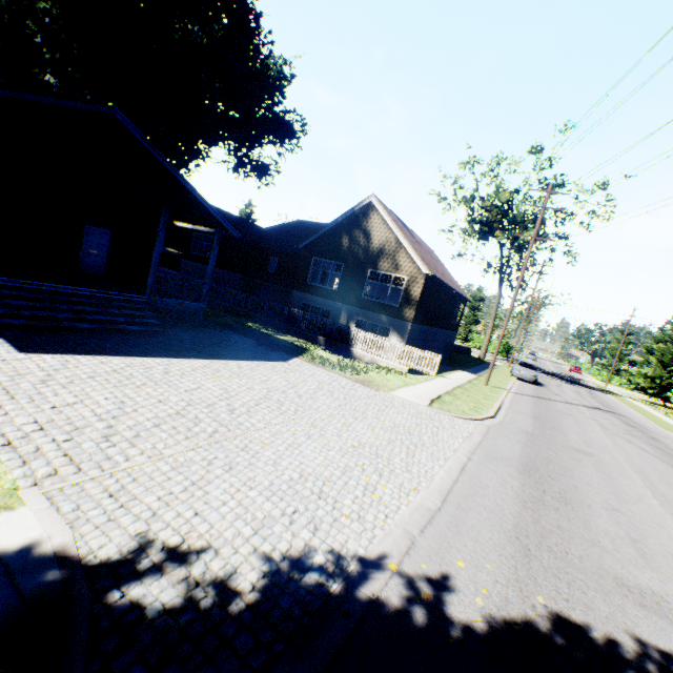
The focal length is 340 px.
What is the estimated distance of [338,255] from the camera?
25.0 metres

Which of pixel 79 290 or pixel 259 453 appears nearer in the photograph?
pixel 259 453

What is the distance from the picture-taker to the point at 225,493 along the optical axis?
4.57 meters

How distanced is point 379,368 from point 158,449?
12.6 meters

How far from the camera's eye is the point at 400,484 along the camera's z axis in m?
6.09

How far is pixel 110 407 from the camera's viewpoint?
20.3 ft

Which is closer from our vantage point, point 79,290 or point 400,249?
point 79,290

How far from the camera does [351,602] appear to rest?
3.50 metres

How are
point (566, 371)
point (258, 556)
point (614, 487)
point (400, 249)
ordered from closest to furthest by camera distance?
1. point (258, 556)
2. point (614, 487)
3. point (400, 249)
4. point (566, 371)

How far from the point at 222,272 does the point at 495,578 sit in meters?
32.7

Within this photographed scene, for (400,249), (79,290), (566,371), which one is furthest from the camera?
(566,371)

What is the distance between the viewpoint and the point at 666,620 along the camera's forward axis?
177 inches

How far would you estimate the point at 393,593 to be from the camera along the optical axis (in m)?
3.75

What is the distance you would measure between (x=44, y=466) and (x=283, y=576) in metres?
3.35

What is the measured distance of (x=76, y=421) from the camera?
546 cm

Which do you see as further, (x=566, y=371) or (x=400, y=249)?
(x=566, y=371)

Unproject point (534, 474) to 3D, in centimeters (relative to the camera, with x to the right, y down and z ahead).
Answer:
(491, 343, 834)

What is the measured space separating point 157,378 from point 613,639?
9.03 meters

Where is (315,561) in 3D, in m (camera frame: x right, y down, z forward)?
(-0.24, 2.60, 3.89)

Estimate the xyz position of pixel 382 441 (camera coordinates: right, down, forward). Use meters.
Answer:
(1.05, 2.41, 7.75)

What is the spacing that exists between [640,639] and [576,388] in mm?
38570

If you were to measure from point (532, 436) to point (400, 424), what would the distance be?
19.2ft

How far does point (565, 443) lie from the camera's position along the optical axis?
12242mm
